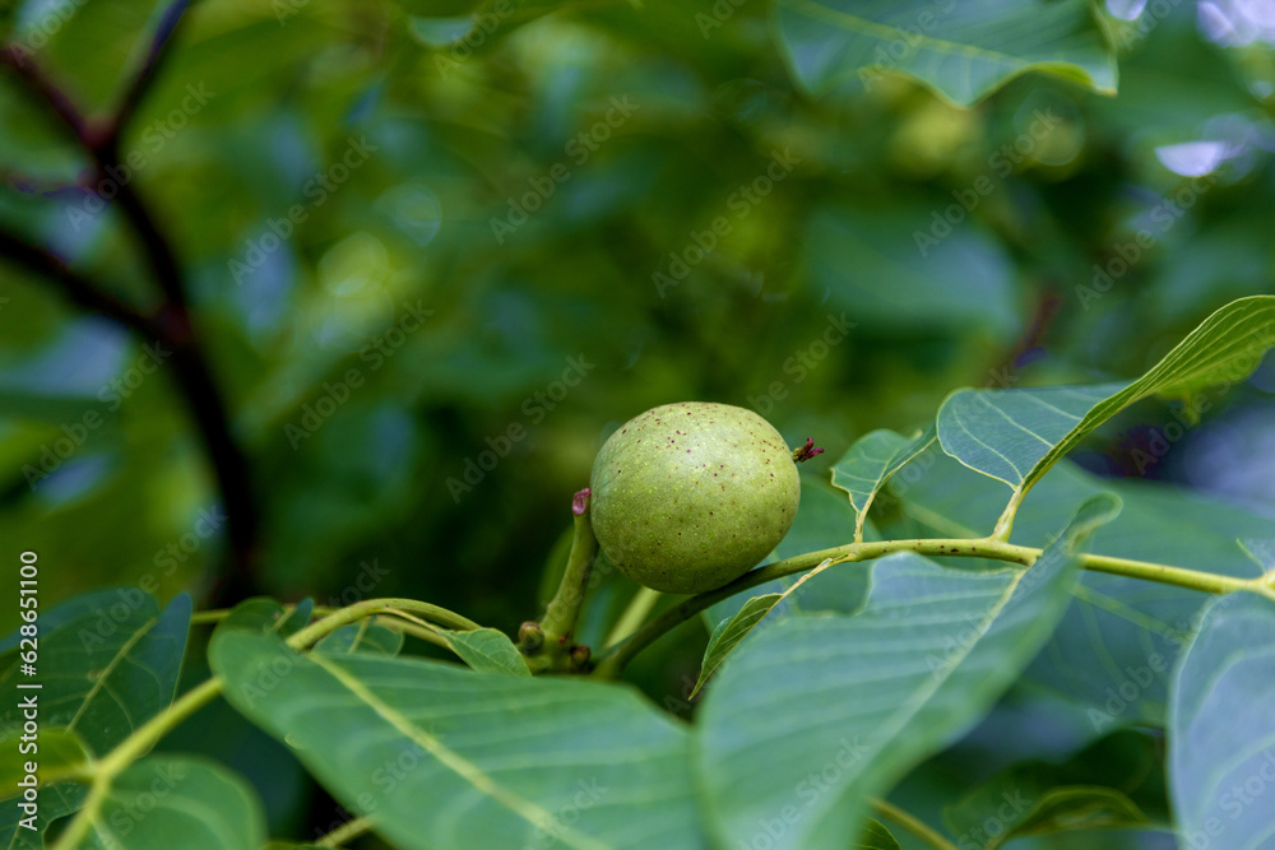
<question>What's the camera's distance to the green leaf located at [1012, 426] (mm)? A rough figure will do. Return JSON.</question>
<answer>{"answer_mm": 320}</answer>
<question>Is the green branch located at [921, 548] at a shallower depth than the point at [383, 696]? Return JSON.</question>
<answer>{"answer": false}</answer>
<question>The point at [812, 54] is further than the point at [823, 630] by how much (mm)? A rough figure will do. Return JSON.</question>
<answer>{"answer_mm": 193}</answer>
<question>So how far away from us is the green walnut in this picture (mm)? A rough figure will do. Return JSON.</question>
<answer>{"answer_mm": 289}</answer>
<question>Checking: how far is the point at [749, 729] from my camera right now (mm)? A rough figure will do. Return JSON.</question>
<answer>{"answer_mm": 221}</answer>
